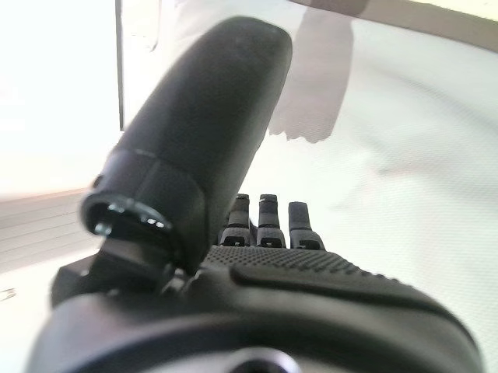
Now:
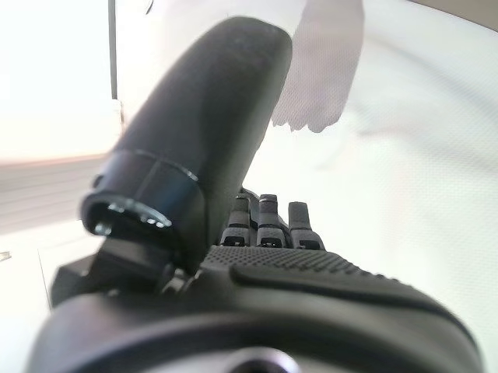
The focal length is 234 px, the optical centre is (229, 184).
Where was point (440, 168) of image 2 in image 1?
[472, 206]
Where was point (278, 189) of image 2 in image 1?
hidden
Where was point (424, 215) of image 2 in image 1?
[460, 258]
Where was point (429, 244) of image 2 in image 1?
[468, 290]
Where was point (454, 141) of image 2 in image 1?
[483, 177]
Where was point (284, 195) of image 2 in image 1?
hidden
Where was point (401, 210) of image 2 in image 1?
[434, 252]
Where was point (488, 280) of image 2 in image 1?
out of view
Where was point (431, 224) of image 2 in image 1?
[469, 268]
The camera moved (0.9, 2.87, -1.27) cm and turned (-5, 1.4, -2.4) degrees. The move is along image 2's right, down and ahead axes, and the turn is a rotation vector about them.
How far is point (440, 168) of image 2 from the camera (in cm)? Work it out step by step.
Same point in image 1: (472, 206)
Lens distortion: small
Corrected for the turn = (472, 206) rotated by (5, -1.4, 2.4) degrees = (458, 195)
Shift in y = 195 - 168 = 27 px
Pixels from centre = 195 - 184 = 11 px
Depth = (focal length * move down - pixels from centre * move ahead) / shift = (234 * 2.87 - 11 * (-1.27)) / 27 = (671.58 - (-13.97)) / 27 = 685.55 / 27 = 25.4 cm
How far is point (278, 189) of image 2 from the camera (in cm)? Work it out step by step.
Same point in image 1: hidden, so can't triangulate
Depth by eye ≈ 38.5 cm
